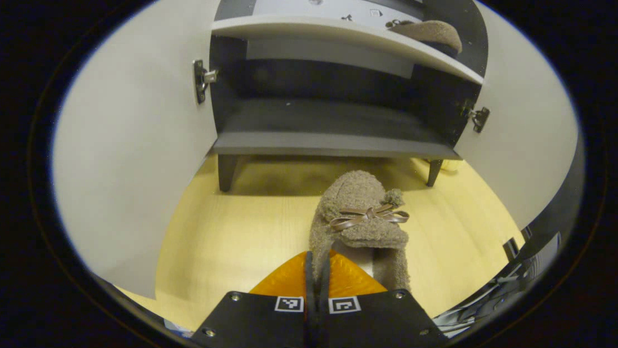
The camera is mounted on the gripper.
depth at the point at (351, 224)	0.137 m.
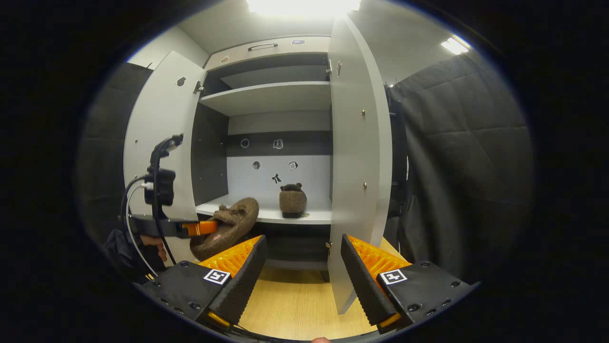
depth at the point at (329, 141)	0.661 m.
